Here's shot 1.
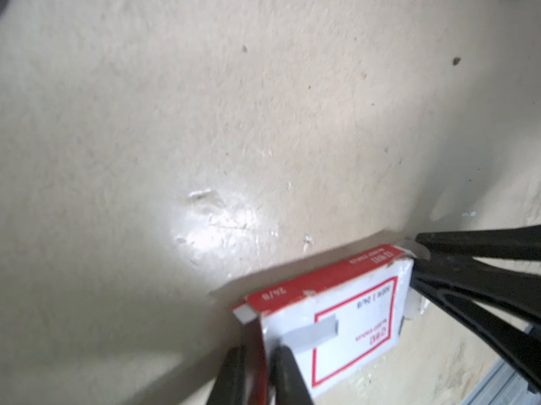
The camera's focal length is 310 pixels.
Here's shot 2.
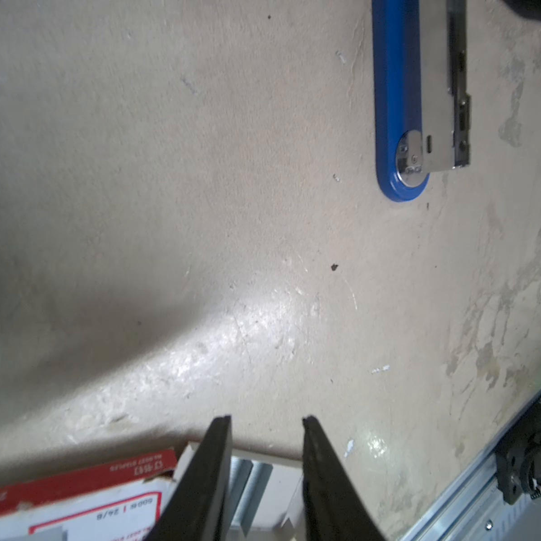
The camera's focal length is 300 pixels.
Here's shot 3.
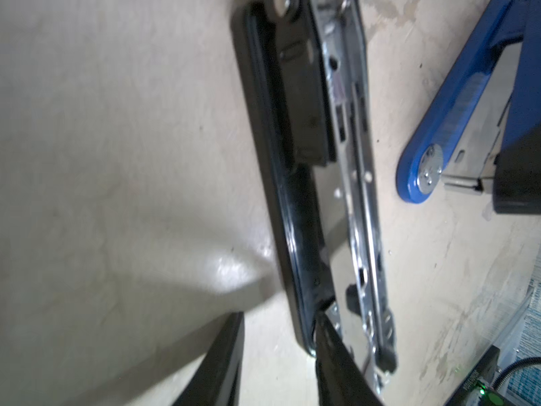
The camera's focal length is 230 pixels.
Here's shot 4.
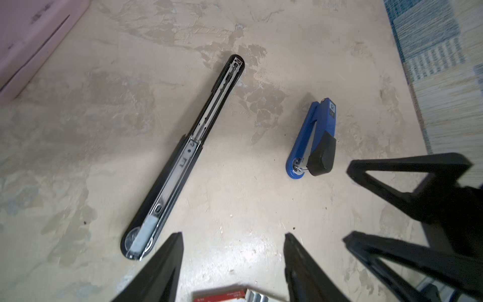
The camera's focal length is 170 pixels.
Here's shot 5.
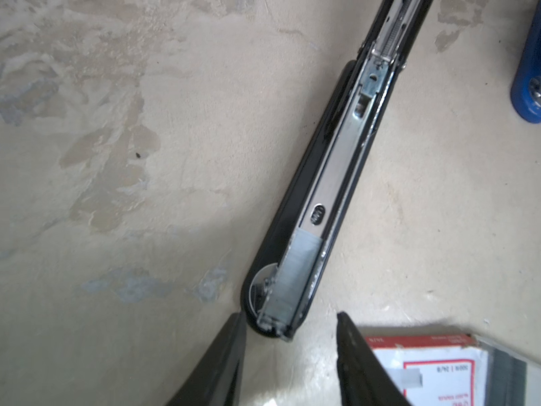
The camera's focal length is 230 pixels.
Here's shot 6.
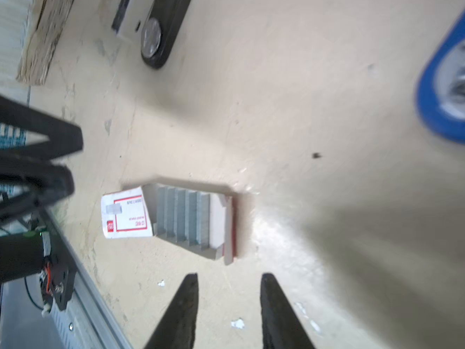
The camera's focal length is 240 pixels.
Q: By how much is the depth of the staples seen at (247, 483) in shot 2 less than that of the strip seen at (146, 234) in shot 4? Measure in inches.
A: 1.6 inches.
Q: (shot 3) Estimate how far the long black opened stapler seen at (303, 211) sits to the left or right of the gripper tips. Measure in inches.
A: Right 0.5 inches.
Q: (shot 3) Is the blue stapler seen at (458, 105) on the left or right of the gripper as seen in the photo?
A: Right.
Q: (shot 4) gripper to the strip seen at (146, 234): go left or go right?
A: Left.
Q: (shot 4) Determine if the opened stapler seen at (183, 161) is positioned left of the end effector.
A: Yes.
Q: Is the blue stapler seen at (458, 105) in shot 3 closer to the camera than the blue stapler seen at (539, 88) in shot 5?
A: Yes.
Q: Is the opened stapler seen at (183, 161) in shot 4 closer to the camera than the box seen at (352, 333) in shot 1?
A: No.
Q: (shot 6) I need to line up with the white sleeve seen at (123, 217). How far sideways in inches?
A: Left 3.7 inches.
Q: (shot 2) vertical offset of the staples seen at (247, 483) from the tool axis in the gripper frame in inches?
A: Down 2.8 inches.
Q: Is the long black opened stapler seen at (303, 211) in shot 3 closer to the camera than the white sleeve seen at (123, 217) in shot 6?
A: Yes.
